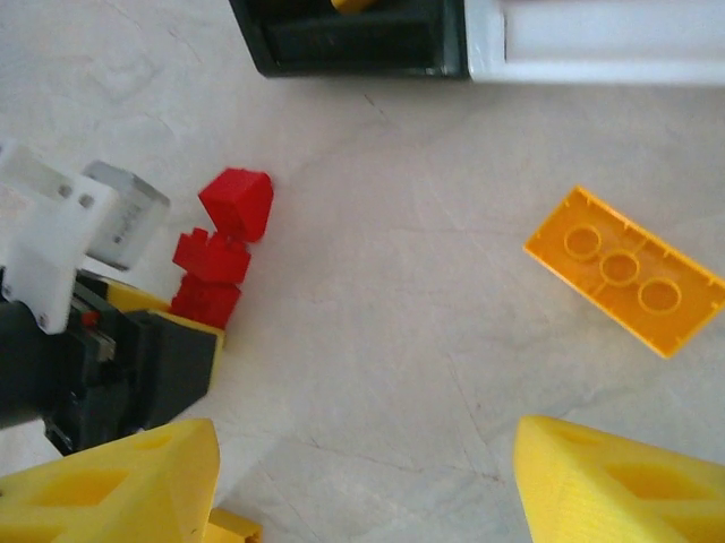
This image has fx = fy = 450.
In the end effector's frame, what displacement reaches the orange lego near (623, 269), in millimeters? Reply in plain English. Reaching the orange lego near (623, 269) means the fingers travel 97 mm right, 1 mm up and 80 mm forward.
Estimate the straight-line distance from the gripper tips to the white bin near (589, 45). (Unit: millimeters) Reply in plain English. The white bin near (589, 45) lies roughly 156 mm from the fingertips.
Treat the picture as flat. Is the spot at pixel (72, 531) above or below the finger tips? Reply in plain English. In the picture, the spot at pixel (72, 531) is below the finger tips.
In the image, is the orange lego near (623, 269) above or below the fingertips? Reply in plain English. The orange lego near (623, 269) appears above the fingertips in the image.
